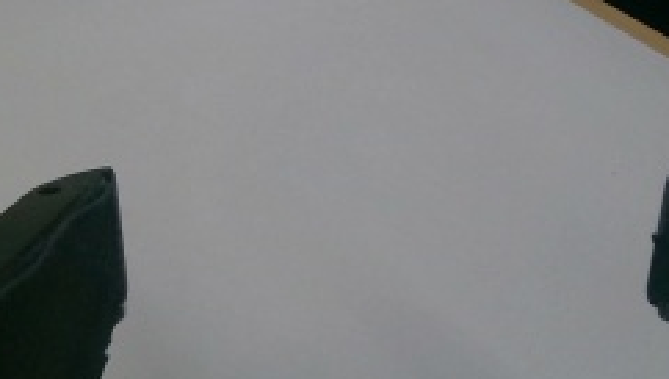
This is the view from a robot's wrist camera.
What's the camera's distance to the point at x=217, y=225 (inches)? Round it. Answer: 8 inches.
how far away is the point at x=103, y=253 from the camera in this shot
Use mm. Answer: 83 millimetres.
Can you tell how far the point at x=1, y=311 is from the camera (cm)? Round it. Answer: 6 centimetres.
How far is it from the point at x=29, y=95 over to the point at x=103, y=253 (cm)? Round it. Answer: 16 centimetres.
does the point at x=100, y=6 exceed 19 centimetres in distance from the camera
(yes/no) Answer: Yes.
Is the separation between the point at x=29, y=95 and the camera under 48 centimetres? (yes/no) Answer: Yes.
